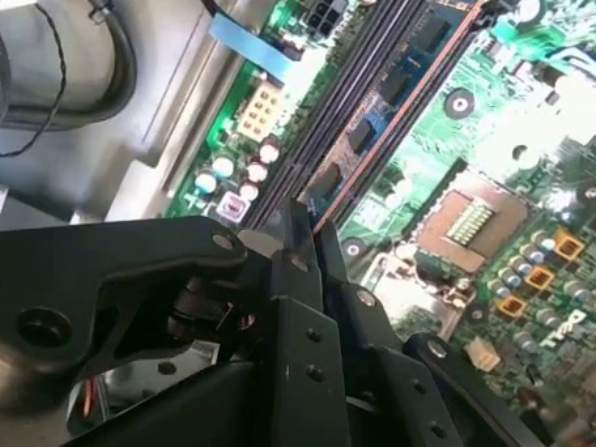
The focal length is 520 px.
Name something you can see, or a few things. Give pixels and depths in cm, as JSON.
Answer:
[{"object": "ram", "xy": [408, 73], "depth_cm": 15.1}]

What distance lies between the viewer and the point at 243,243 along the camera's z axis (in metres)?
0.128

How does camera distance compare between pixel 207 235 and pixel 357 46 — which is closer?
pixel 207 235

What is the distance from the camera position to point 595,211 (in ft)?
0.758

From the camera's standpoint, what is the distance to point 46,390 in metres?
0.064

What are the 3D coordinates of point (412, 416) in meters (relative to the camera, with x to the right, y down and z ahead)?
(0.018, 0.030, 0.080)

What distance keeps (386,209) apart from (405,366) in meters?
0.134

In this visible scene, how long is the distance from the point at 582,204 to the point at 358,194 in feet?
0.332

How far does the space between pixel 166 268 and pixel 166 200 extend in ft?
0.441

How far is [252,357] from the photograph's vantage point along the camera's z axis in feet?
0.315

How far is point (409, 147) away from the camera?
0.696 feet

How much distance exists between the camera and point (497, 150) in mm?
215

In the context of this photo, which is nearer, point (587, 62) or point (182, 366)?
point (587, 62)

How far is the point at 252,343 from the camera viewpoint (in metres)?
0.101

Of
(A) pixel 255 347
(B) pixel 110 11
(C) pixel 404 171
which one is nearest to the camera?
(A) pixel 255 347

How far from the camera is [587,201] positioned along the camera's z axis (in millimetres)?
229

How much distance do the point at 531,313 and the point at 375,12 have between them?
16.4 cm

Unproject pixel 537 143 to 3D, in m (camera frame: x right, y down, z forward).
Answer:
(0.098, -0.033, 0.215)
